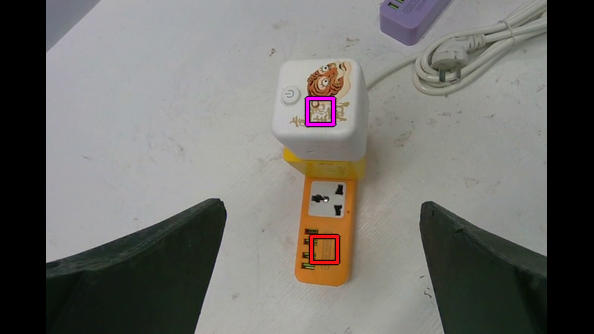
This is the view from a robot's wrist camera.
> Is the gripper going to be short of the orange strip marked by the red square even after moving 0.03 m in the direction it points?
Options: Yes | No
Yes
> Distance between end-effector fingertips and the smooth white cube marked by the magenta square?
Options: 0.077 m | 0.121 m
0.077 m
